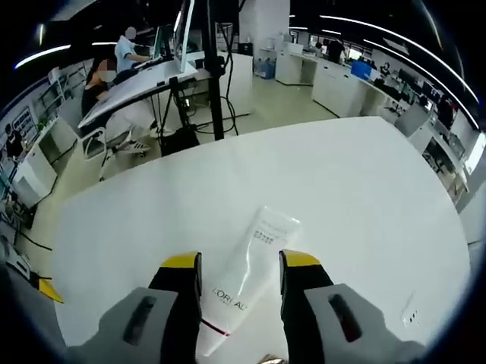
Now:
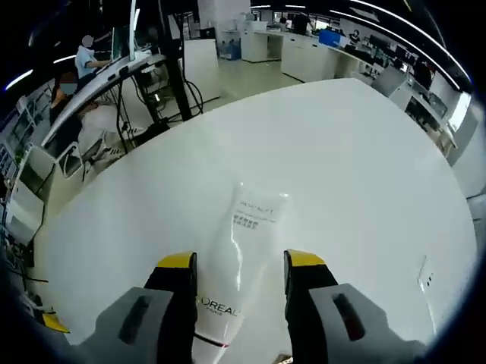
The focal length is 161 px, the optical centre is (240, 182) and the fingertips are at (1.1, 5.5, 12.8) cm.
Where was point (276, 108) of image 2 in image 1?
[305, 140]
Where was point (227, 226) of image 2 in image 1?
[247, 238]
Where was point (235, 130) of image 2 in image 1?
[266, 157]
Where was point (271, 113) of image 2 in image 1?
[300, 145]
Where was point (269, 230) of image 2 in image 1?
[282, 247]
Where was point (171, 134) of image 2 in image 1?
[205, 149]
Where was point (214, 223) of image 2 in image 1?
[235, 234]
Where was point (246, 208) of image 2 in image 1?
[265, 227]
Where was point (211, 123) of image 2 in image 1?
[245, 146]
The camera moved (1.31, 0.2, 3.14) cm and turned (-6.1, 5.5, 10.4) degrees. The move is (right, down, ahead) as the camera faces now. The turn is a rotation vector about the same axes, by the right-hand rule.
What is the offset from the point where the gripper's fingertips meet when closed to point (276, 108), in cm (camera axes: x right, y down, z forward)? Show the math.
Match in image 1: (305, 140)
Lens distortion: small
Without the rotation = (305, 140) rotated by (6.1, -5.5, -10.4) degrees = (280, 113)
Disparity in y = 113 - 108 = 5 px, too small to triangulate
Depth by eye ≈ 27.1 cm
Right of the camera ≈ 6.5 cm
Down from the camera ≈ -13.9 cm
From the fingertips = (right, down, depth) - fingertips = (6.5, -13.9, 27.1) - (1.1, 5.5, 12.8) = (5.4, -19.4, 14.3) cm
Would the fingertips close on that exact spot? no
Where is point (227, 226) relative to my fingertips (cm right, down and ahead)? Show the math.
Match in image 1: (247, 238)
Lens distortion: small
Without the rotation = (247, 238) rotated by (6.1, -5.5, -10.4) degrees = (240, 219)
Disparity in x = 240 - 227 = 13 px
Pixels from centre = 240 - 240 = 0 px
Depth = (focal length · move right - pixels from centre · move ahead) / disparity = (161 · 1.31 - 0 · 3.14) / 13 = (210.91 - 0) / 13 = 210.91 / 13 = 16.2 cm
Right of the camera = (x - centre x) · depth / focal length = (227 - 240) · 16.2 / 161 = -1.3 cm
Down from the camera = (y - centre y) · depth / focal length = (226 - 182) · 16.2 / 161 = 4.4 cm
From the fingertips = (right, down, depth) - fingertips = (-1.3, 4.4, 16.2) - (1.1, 5.5, 12.8) = (-2.4, -1.1, 3.4) cm
Would the fingertips close on that exact spot? no
